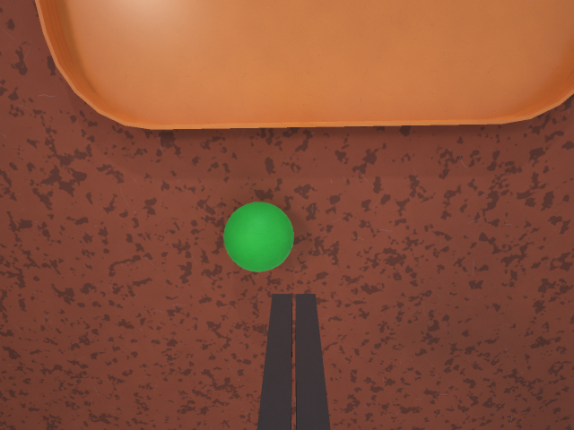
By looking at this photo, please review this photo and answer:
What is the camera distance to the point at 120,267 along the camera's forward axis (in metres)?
0.222

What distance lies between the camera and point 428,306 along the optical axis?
22.7 centimetres

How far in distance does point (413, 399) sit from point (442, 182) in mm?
190

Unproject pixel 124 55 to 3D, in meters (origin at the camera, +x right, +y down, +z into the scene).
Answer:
(-0.092, -0.090, 0.172)

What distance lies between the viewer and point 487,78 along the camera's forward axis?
0.171 meters

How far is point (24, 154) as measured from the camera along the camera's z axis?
195 millimetres

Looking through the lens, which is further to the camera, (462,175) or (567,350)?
(567,350)

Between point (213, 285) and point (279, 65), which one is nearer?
point (279, 65)

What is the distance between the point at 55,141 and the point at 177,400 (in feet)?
0.745

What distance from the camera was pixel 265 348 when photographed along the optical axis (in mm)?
244

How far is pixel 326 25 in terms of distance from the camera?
0.539 ft

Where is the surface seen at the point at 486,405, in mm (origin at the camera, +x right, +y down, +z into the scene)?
(170, 162, 258)

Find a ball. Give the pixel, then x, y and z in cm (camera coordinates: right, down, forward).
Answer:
[258, 236], at (-1.5, 1.2, 16.6)

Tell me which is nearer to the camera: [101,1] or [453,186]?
[101,1]

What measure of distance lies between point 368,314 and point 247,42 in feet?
0.658

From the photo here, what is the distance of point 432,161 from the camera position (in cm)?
19.0

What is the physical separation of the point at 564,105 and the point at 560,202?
2.43 inches

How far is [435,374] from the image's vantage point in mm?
248
